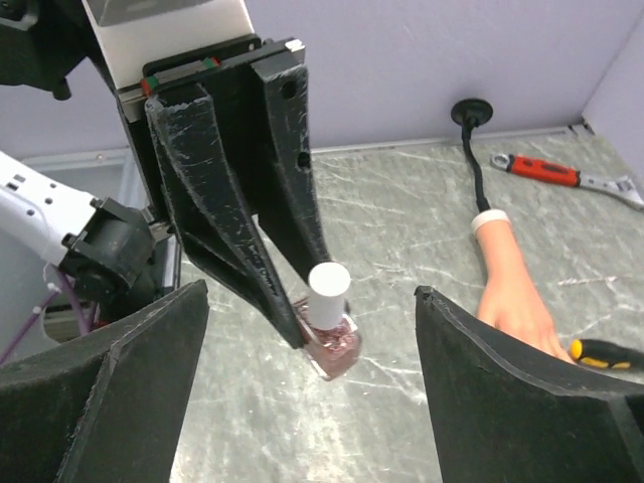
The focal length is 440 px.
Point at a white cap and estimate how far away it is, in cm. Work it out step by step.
Location: (328, 276)
Edge pixels: (309, 296), (345, 296)
Apparent span = 345 - 309 = 36 px
True span ≈ 1.4 cm
Distance = focal length * true span / apparent span = 440 * 1.4 / 36 = 17.1 cm
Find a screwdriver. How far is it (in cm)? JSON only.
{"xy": [595, 352], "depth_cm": 47.6}
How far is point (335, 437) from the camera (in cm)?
44.4
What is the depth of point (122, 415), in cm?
8.9
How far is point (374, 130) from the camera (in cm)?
75.6
